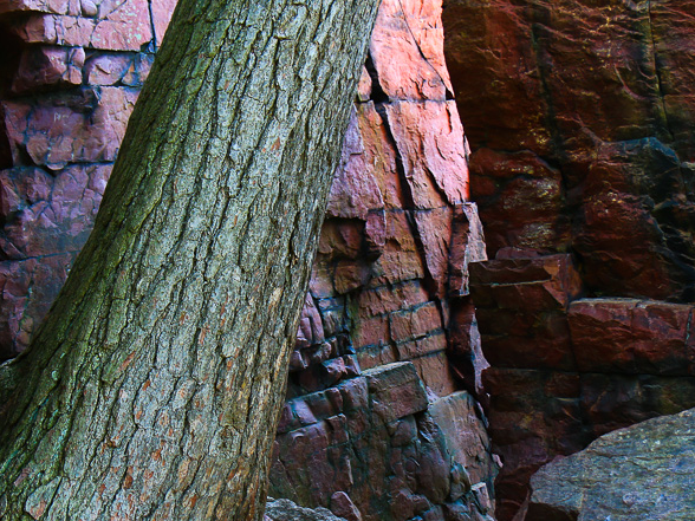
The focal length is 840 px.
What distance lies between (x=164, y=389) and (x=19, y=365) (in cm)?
58

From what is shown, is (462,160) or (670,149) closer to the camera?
(670,149)

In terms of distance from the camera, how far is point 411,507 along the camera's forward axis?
7129mm

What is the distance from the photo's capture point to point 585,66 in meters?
3.88

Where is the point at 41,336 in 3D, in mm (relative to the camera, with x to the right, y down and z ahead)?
(-842, 209, 2253)

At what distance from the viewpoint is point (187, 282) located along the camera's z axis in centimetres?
207

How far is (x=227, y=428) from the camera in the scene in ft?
6.91

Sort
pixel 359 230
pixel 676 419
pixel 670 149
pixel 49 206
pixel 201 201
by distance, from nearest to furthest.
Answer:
pixel 201 201 < pixel 676 419 < pixel 670 149 < pixel 49 206 < pixel 359 230

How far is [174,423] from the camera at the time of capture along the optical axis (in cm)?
203

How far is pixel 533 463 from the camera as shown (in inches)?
164

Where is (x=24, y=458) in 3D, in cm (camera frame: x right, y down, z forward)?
(-80, 49, 203)

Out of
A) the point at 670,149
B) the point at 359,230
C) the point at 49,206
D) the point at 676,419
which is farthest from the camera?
the point at 359,230

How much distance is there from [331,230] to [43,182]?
2735 millimetres

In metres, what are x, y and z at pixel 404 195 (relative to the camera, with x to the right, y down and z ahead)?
(0.54, -0.63, 8.10)

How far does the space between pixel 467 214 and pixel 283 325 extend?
6718 mm

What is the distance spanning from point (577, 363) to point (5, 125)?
12.3 ft

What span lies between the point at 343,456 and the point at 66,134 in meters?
3.29

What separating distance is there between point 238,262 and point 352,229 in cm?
531

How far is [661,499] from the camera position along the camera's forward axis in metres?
2.62

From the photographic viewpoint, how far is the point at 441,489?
7.41m

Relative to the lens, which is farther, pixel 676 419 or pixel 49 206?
pixel 49 206

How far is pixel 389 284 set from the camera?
7.83 m

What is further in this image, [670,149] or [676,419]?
[670,149]
